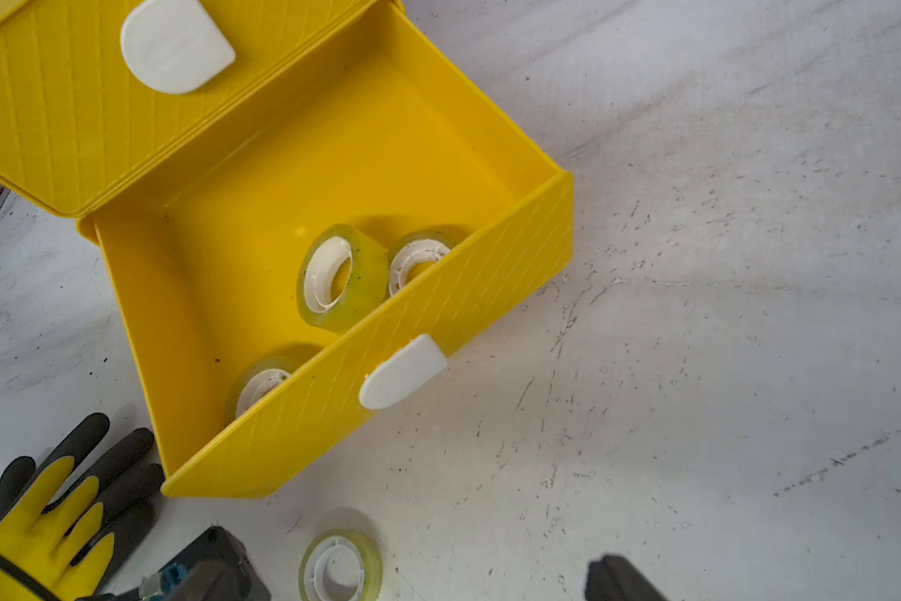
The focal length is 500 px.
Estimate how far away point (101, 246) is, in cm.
24.4
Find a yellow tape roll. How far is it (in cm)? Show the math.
Position in the image: (333, 305)
Endpoints: (327, 329), (359, 232)
Apparent size = √((359 - 327)² + (329 - 232)²) = 102 px
True size ≈ 4.4 cm
Depth = focal length × true size / apparent size = 500 × 4.4 / 102 = 21.6 cm
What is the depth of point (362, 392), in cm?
20.0
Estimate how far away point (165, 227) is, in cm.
31.5
